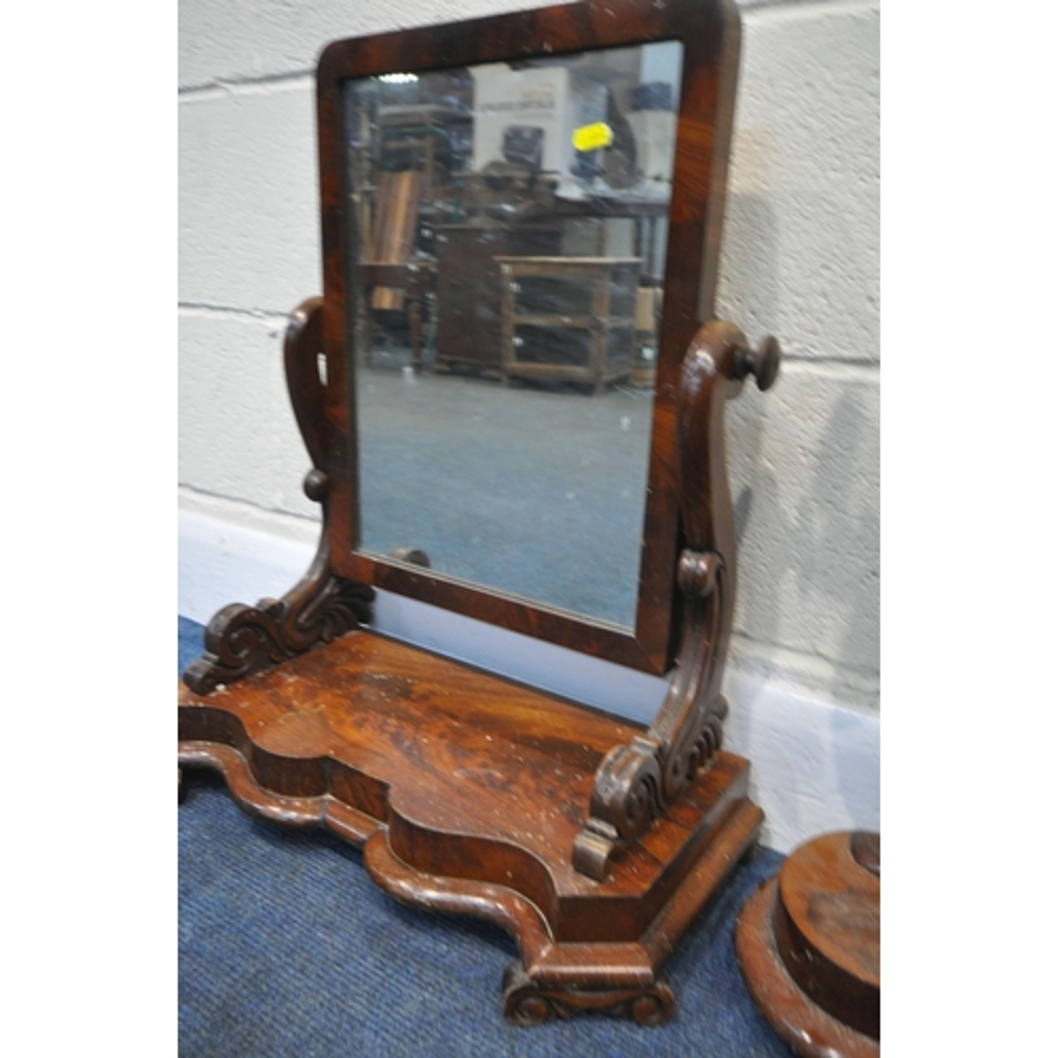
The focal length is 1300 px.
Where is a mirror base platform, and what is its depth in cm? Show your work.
Location: (479, 811)
Edge pixels: (183, 688), (695, 917)
Span in the image = sqrt((695 - 183)^2 + (917 - 688)^2) = 561 px
Actual span: about 41.6 cm
Distance from the camera = focal length * actual span / span in the image = 1300 * 41.6 / 561 = 96.4 cm
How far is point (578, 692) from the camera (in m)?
1.112
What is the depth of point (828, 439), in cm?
97.1
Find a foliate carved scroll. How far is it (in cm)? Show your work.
Location: (705, 612)
Edge pixels: (599, 879), (739, 333)
Span in the image = sqrt((739 - 599)^2 + (879 - 333)^2) = 564 px
Actual span: about 39.1 cm
Distance from the camera = focal length * actual span / span in the image = 1300 * 39.1 / 564 = 90.1 cm
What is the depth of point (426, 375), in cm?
105.1
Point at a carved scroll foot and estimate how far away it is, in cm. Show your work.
Location: (278, 629)
Edge pixels: (185, 673), (373, 589)
Span in the image = sqrt((373 - 185)^2 + (673 - 589)^2) = 206 px
Actual span: about 17.6 cm
Distance from the camera = focal length * actual span / span in the image = 1300 * 17.6 / 206 = 111.1 cm
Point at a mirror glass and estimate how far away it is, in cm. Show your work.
Location: (511, 318)
Edge pixels: (506, 593), (515, 64)
Span in the image = sqrt((515 - 506)^2 + (593 - 64)^2) = 529 px
Actual span: about 40.3 cm
Distance from the camera = focal length * actual span / span in the image = 1300 * 40.3 / 529 = 99.0 cm
